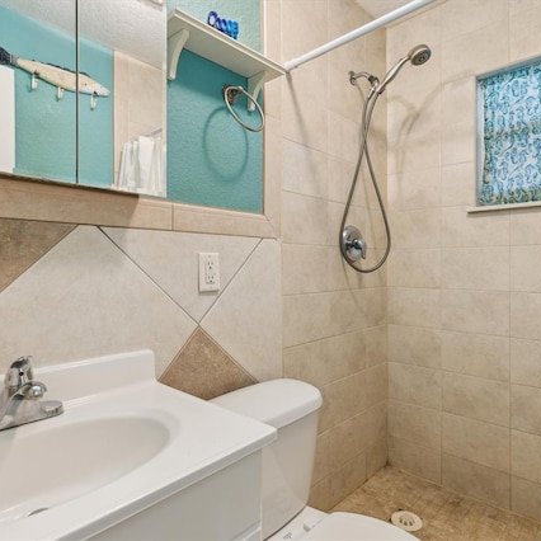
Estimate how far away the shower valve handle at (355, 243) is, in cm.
177.7
